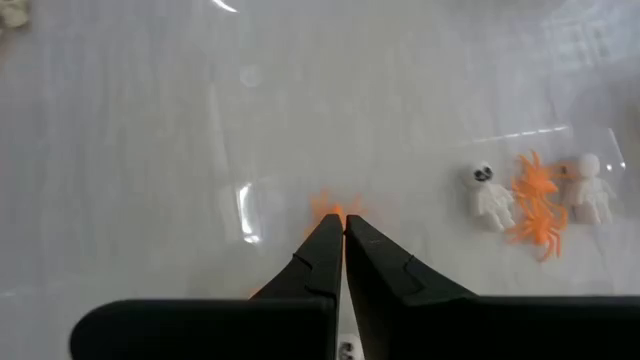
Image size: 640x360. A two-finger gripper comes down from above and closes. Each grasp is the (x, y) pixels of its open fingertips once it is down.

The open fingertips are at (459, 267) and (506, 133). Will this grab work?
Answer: Yes

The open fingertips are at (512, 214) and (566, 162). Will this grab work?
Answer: No

